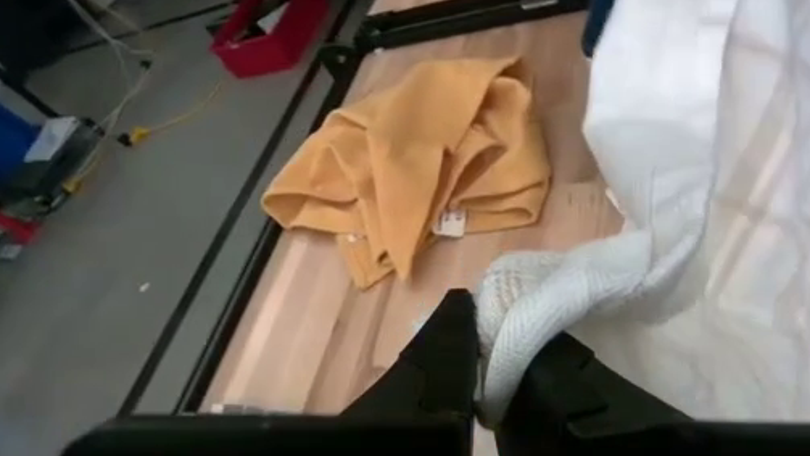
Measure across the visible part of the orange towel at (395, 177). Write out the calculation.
True size ≈ 33.7 cm
Edges: (284, 226), (533, 119)
Size in pixels = √((533 - 284)² + (226 - 119)²) = 271 px
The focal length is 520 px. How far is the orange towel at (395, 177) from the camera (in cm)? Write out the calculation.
Depth = focal length · true size / size in pixels = 520 · 33.7 / 271 = 64.7 cm
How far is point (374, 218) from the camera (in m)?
0.594
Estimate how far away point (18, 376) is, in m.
2.047
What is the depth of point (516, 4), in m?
0.770
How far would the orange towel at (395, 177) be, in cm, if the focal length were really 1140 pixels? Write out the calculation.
Depth = focal length · true size / size in pixels = 1140 · 33.7 / 271 = 141.8 cm
